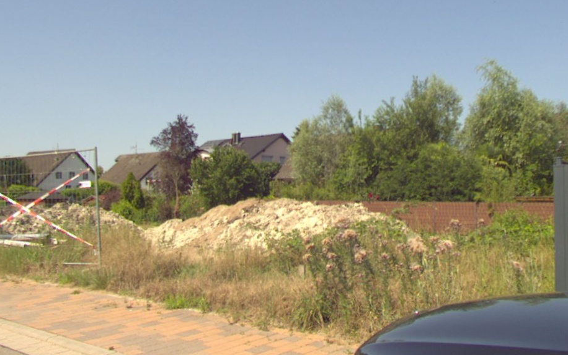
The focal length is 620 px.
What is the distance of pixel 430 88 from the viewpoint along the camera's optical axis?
45666 mm

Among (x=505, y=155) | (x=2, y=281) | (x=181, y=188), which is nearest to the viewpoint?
(x=2, y=281)

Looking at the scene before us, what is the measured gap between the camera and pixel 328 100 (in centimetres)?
4391

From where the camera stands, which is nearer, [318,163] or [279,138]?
[318,163]

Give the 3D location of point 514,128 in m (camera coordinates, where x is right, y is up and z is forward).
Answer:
(13.87, 2.85, 37.07)

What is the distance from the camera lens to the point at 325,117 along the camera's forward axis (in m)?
44.3

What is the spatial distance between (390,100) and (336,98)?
393 cm

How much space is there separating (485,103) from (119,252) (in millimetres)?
32637

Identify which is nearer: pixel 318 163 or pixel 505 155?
pixel 505 155

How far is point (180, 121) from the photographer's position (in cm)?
5315

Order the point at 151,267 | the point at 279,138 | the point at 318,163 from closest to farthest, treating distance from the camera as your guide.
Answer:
the point at 151,267
the point at 318,163
the point at 279,138

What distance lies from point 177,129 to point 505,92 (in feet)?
90.2

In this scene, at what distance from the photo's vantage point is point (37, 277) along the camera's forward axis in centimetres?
953

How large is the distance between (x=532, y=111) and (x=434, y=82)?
11.0 m

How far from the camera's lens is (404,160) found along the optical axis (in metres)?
38.4

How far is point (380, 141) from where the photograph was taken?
1531 inches

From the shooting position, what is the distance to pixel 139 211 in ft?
182

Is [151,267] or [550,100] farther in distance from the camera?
[550,100]

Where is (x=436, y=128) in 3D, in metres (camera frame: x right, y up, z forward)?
(10.00, 3.09, 40.32)

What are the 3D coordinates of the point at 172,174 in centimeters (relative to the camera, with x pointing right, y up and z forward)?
(-949, 28, 5299)

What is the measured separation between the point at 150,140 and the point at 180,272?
4567cm

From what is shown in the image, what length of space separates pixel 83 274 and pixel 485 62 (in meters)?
34.1

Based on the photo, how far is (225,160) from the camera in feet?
155
